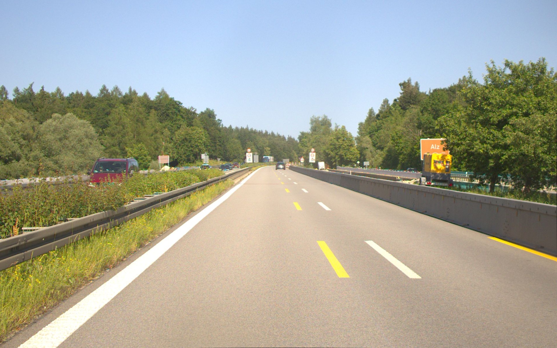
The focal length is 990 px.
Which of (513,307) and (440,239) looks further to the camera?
(440,239)

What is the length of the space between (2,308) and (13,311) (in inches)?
11.0

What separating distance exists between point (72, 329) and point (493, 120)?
40.5 meters

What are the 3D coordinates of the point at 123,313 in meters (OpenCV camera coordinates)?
(-1.52, 1.41, 9.89)

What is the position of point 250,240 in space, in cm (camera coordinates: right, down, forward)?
(-49, 132, 1876)

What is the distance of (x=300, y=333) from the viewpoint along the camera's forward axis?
878 cm

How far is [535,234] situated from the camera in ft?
58.1

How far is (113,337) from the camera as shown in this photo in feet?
28.2

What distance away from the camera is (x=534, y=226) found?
1778 centimetres

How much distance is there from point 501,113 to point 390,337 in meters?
37.7

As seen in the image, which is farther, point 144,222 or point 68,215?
point 144,222

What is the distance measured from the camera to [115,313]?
9924mm

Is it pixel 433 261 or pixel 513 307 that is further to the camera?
pixel 433 261

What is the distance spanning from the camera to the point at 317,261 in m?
15.1

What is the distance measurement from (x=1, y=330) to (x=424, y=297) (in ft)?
15.8

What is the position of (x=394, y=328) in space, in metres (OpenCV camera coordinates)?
(1.06, 1.41, 8.91)

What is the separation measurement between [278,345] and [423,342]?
1228 millimetres

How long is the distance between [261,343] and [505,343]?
2.03 m

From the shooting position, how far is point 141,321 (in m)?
9.33

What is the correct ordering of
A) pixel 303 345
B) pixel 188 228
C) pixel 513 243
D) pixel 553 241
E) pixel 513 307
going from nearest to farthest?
1. pixel 303 345
2. pixel 513 307
3. pixel 553 241
4. pixel 513 243
5. pixel 188 228

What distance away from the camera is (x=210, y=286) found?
12.0 m

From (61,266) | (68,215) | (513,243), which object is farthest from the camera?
(513,243)

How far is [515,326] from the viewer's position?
30.0ft
